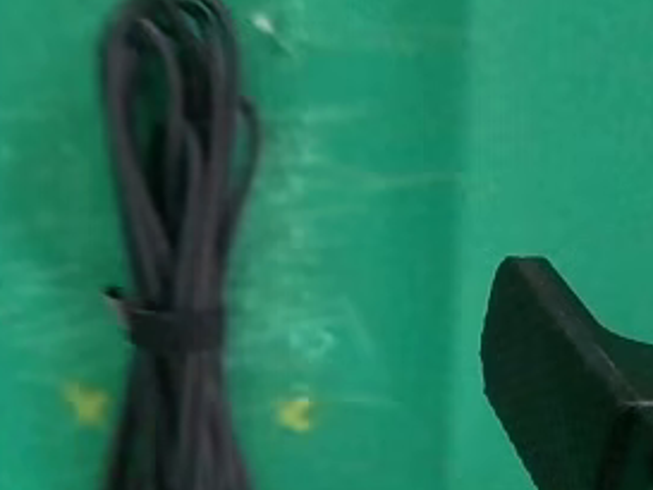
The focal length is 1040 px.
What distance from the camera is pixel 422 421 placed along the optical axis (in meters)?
0.33

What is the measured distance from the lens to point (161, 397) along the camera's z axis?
0.32m

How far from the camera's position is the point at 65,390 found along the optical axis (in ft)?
1.05

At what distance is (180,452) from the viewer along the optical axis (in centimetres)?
31.8

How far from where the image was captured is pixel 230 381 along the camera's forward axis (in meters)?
0.33

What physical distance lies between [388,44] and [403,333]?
86 millimetres

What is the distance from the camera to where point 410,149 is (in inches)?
12.35

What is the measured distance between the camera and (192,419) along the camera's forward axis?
0.32m

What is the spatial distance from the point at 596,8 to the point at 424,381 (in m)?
0.12

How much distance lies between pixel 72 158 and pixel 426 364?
0.12 m

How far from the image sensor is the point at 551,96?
31.5cm

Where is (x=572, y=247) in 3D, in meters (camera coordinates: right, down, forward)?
(0.069, 0.001, 0.326)

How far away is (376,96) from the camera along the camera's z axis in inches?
12.18

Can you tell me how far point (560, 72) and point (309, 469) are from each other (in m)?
0.14

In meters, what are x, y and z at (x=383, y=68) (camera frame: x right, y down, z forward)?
(0.015, -0.051, 0.308)

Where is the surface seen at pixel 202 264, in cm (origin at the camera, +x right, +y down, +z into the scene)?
(-3.7, 0.6, 30.5)

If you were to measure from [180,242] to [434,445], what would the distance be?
10.1 centimetres
